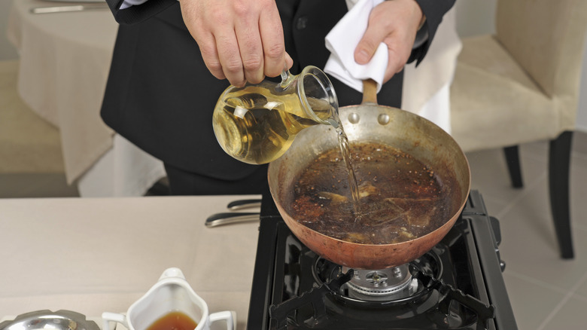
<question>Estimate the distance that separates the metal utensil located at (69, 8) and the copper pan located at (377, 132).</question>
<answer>111.2 cm</answer>
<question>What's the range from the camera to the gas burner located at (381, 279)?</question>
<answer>99.4 cm</answer>
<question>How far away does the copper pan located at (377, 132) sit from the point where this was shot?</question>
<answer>113.7 cm</answer>
